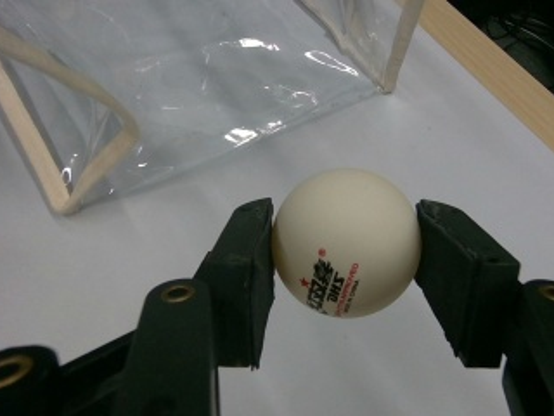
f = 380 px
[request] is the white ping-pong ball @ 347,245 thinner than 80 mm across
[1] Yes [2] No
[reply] [1]
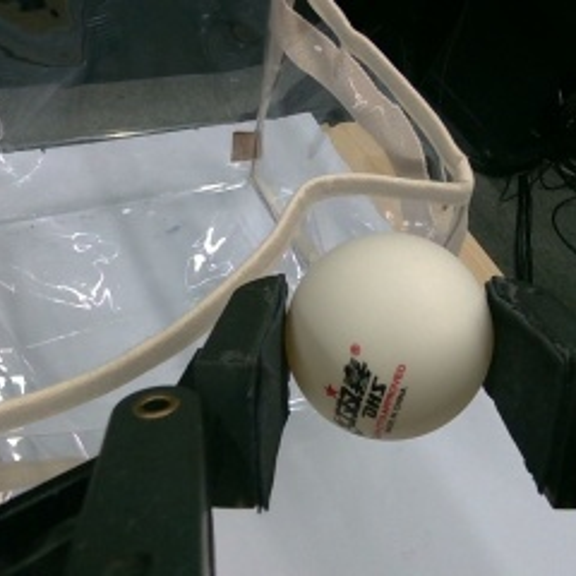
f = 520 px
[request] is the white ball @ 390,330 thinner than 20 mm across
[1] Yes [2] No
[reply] [2]
